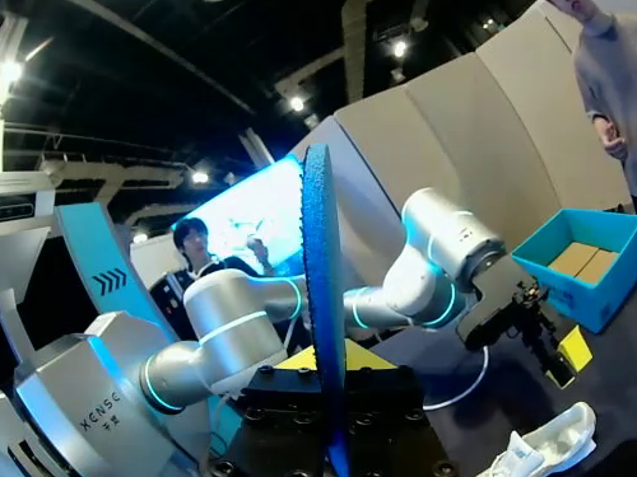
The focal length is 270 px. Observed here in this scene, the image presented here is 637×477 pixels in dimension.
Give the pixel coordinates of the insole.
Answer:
(322, 299)

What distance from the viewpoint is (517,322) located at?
0.24 metres

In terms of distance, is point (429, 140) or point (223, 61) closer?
point (429, 140)

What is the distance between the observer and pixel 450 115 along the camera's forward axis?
5.935ft

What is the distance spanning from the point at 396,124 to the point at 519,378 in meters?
1.84

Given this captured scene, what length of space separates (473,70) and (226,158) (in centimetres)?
550.4

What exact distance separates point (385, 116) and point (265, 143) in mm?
4617

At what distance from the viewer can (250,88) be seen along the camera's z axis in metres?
4.57

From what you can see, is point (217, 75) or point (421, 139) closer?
point (421, 139)

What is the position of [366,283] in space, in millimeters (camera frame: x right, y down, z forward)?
(396, 371, 2187)

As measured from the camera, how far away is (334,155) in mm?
1890

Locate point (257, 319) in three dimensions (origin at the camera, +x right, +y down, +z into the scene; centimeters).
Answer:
(-9.1, 12.1, 38.1)

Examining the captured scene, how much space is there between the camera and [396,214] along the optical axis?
5.945 feet

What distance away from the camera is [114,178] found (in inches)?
165.34

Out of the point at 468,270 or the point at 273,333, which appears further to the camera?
the point at 273,333

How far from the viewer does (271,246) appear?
6.154ft

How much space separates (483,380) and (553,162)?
2.18 m

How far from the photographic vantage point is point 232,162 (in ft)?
19.52
